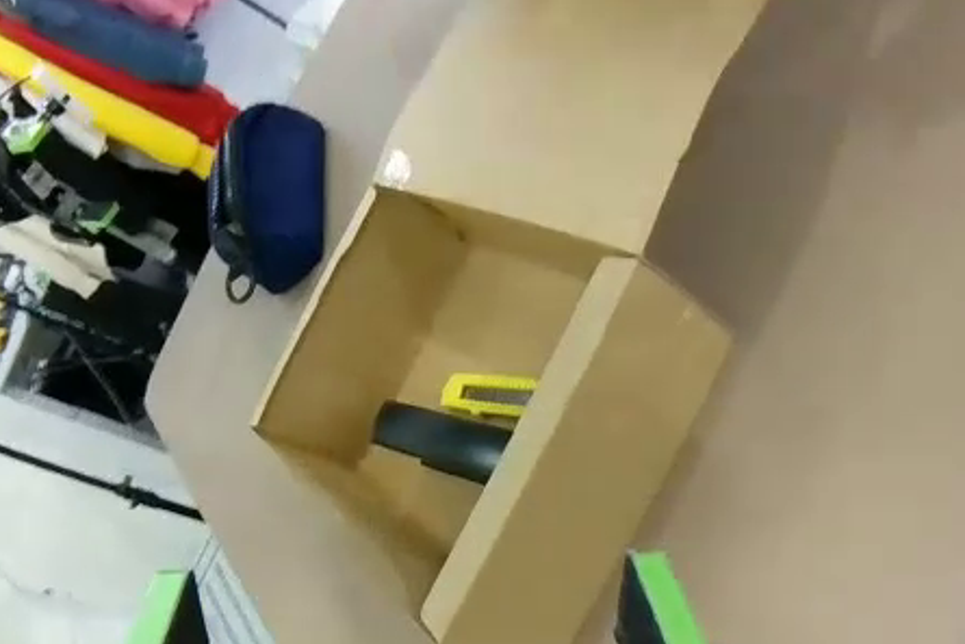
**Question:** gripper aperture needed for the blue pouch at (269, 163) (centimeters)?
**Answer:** Approximately 10.8 centimeters.

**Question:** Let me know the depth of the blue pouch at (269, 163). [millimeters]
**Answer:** It's 732 millimeters away.

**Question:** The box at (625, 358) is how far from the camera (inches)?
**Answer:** About 12.4 inches.

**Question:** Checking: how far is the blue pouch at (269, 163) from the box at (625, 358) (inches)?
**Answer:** Close to 19.9 inches.

